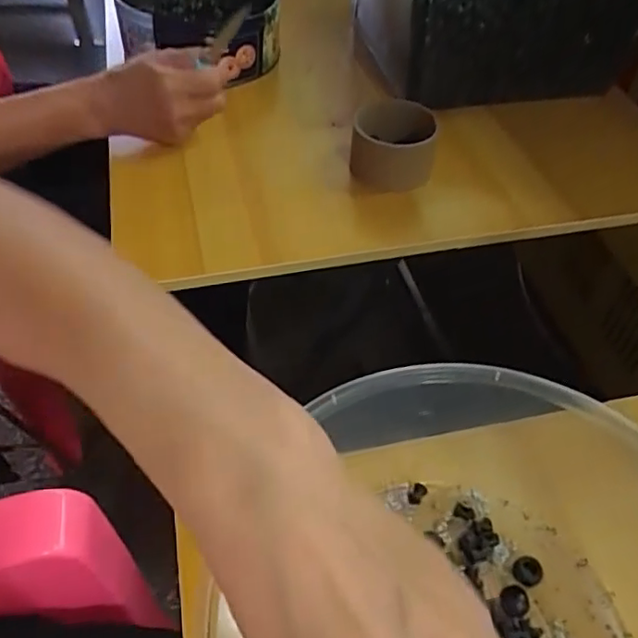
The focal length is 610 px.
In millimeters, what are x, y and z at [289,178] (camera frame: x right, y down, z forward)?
(-30, -146, 633)

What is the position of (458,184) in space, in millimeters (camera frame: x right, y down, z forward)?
(141, -136, 615)

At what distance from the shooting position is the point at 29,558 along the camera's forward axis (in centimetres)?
38.4

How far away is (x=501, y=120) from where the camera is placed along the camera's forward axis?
0.693 m

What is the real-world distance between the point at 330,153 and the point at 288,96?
0.399ft

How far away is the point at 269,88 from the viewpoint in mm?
726

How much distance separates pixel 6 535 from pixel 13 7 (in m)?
2.647

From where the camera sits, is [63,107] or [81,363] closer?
[81,363]

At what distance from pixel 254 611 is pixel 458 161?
0.532 meters

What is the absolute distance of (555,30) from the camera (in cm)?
64.5

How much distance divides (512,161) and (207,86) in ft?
1.089

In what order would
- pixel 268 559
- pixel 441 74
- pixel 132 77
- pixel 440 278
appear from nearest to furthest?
pixel 268 559, pixel 132 77, pixel 441 74, pixel 440 278

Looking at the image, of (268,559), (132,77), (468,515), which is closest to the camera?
(268,559)

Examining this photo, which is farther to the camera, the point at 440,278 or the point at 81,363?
the point at 440,278

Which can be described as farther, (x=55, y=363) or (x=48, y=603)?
(x=48, y=603)

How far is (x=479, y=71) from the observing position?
0.668 m

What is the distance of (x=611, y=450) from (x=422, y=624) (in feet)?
0.828

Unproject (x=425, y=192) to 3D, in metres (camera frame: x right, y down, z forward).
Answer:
(0.105, -0.124, 0.597)

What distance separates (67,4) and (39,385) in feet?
6.815

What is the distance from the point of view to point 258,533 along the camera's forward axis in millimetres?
194

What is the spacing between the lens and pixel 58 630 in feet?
1.401

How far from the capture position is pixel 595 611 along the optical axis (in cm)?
32.9

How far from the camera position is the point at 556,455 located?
0.399 meters
